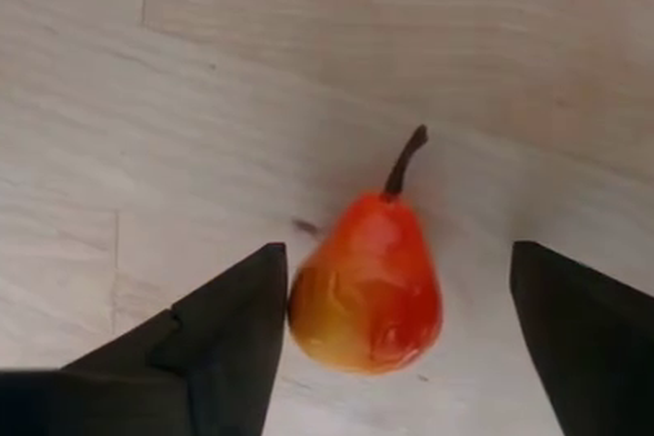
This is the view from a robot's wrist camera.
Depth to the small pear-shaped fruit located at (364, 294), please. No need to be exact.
approximately 10 cm
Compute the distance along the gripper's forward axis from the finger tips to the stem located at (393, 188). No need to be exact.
approximately 1 cm
